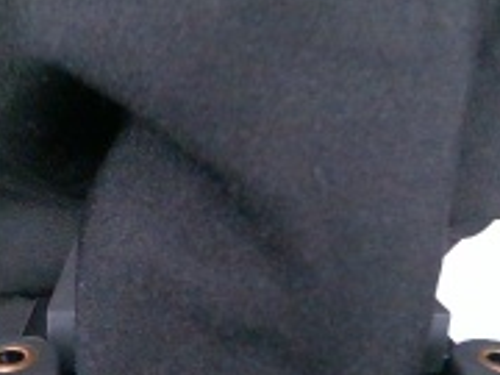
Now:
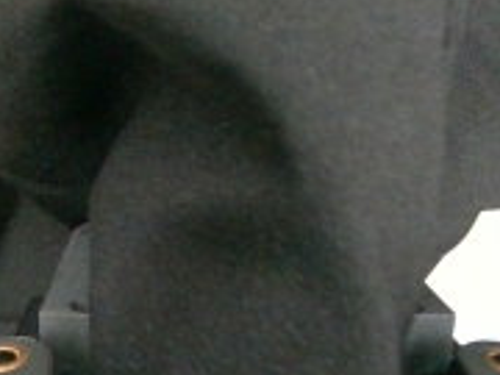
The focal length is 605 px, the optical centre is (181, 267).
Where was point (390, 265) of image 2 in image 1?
moved
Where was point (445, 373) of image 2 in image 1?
on the gripper
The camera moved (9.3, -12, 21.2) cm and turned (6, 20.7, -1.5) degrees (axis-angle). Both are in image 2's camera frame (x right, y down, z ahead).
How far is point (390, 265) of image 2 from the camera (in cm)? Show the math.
Match in image 1: it moved, so can't triangulate
Estimated depth ≈ 7.0 cm
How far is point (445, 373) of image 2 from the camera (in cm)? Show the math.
Match in image 1: it moves with the camera, so can't triangulate
Estimated depth ≈ 7.8 cm
